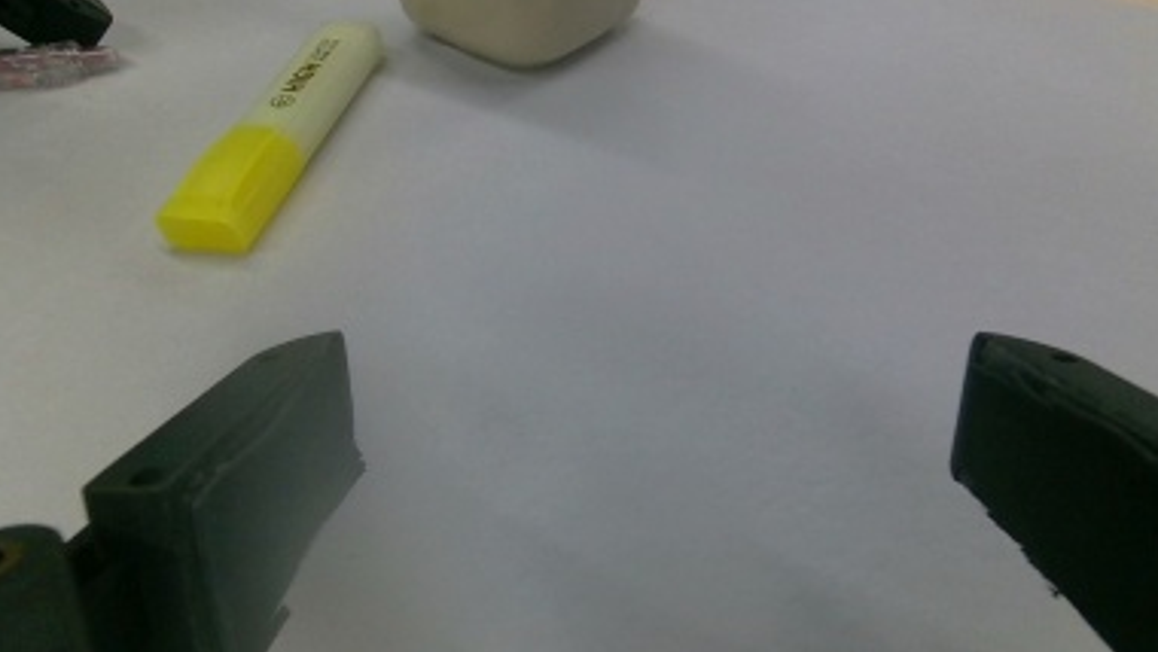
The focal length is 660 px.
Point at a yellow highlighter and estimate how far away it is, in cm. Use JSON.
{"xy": [223, 202], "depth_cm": 17.2}
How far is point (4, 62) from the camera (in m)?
0.24
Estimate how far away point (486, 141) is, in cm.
21.8
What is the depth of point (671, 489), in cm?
13.4
